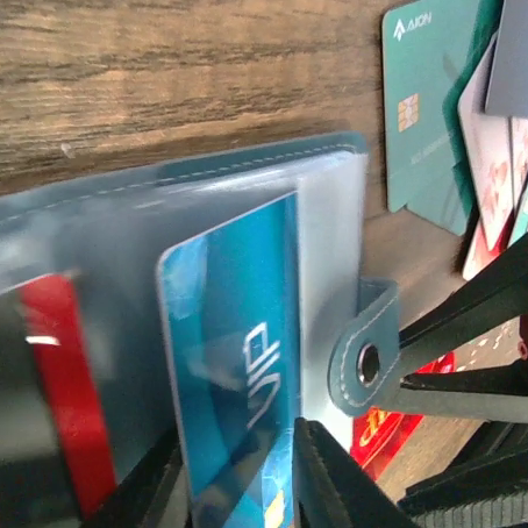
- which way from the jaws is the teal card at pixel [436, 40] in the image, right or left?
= right
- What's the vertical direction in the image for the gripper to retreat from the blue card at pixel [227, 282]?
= down
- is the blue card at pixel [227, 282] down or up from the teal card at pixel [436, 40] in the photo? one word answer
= down
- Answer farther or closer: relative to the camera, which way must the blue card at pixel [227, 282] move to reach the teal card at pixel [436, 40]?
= farther
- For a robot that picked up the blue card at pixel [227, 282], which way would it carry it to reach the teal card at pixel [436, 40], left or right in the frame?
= right
